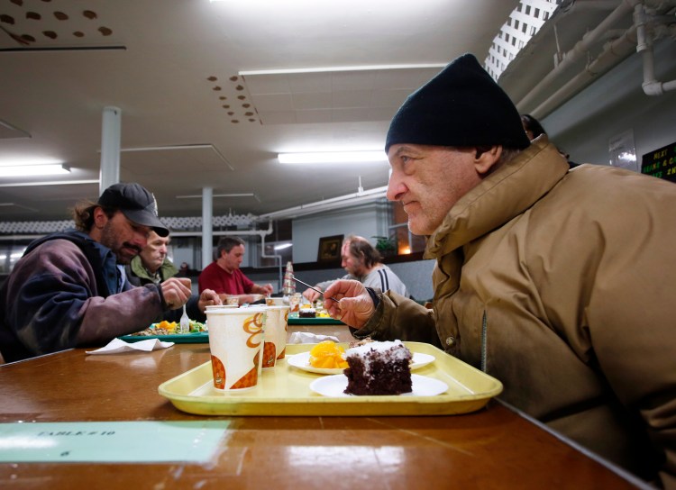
the chocolate cake slice at <379, 368> measured width (centimetres):
7.6
the baseball cap camera range (centimetres):
136.6
less depth (the yellow plastic tray vs the white paper plate at <308, 367>):
yellow plastic tray
the paper cup with orange design at <235, 347> estimated length (centimetres):
9.6
point-to-point distance the baseball cap at <134, 204>–the chocolate cake slice at <379, 368> (centimetres):
106.4
distance camera to the paper cup with orange design at <235, 347> (centimetres):
55.1
